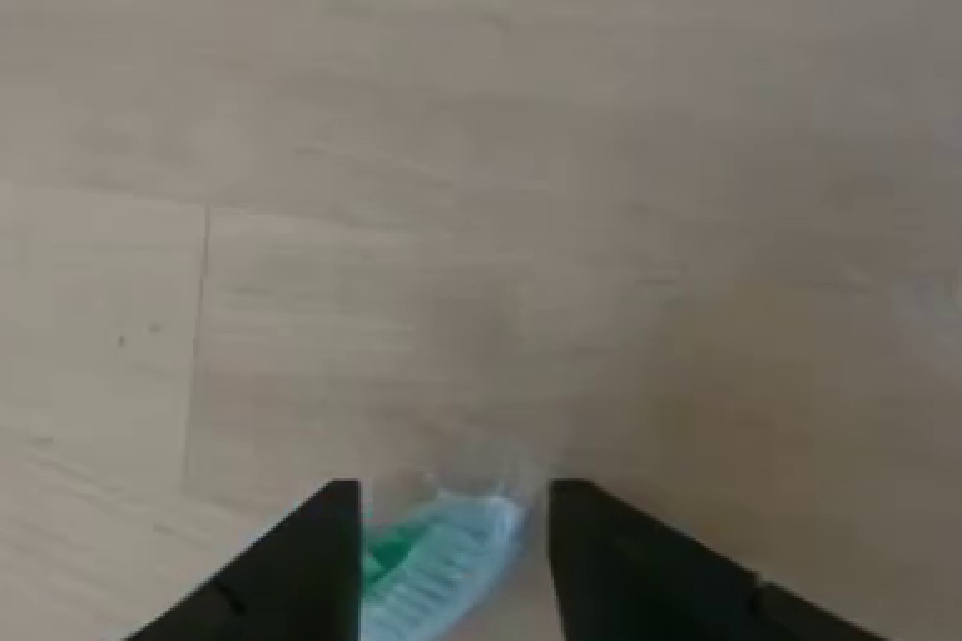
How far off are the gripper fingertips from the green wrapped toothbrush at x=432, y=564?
8 millimetres

